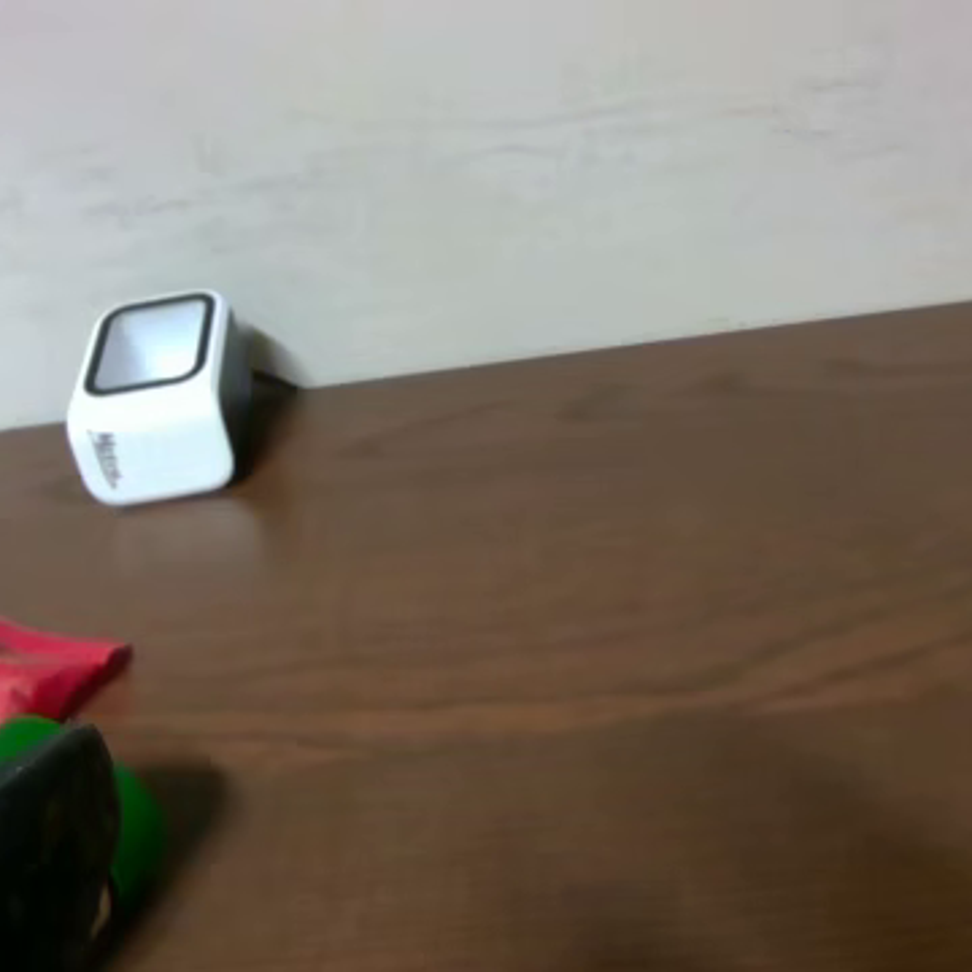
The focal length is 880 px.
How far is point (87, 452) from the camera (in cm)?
48.9
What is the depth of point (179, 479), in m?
0.50
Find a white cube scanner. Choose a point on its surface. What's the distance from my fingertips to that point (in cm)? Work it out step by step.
Where the fingertips would meet: pixel (546, 804), depth ≈ 9.5 cm
White cube scanner: pixel (163, 382), depth ≈ 49.3 cm
Forward = object depth - fingertip depth = 49.3 - 9.5 = 39.8 cm
Right of the fingertips ≈ -21.7 cm
Down from the fingertips ≈ -9.2 cm
Distance = √(forward² + right² + down²) = √(39.8² + (-21.7)² + (-9.2)²) = 46.3 cm
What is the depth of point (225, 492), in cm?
50.9
